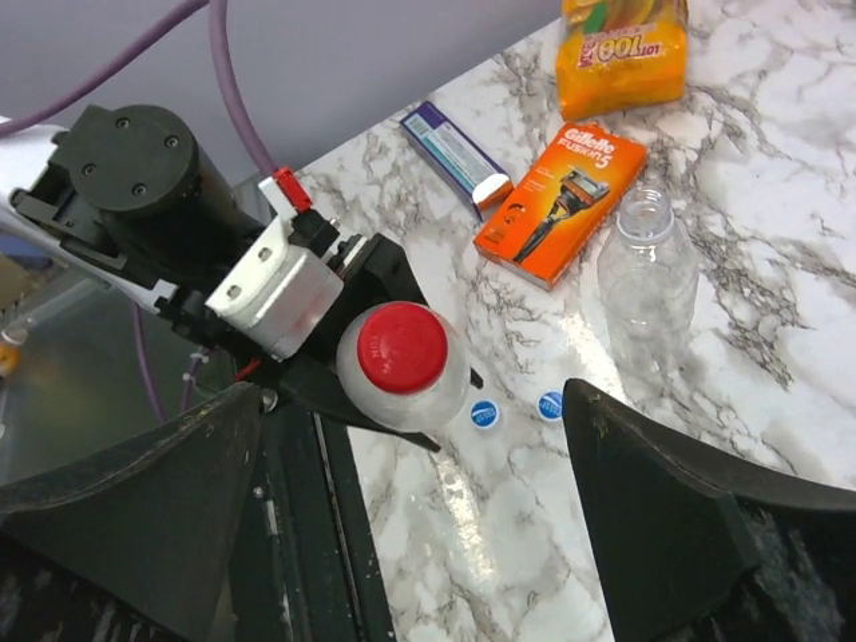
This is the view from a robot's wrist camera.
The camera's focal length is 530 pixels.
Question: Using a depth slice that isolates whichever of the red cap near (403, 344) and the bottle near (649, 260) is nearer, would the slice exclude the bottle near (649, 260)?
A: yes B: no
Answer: A

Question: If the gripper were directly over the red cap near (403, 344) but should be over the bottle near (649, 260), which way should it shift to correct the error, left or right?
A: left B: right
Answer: B

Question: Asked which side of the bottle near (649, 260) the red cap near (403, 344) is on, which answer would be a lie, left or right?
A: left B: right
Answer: B

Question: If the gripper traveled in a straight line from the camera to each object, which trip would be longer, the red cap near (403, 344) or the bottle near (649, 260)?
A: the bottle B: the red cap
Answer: A

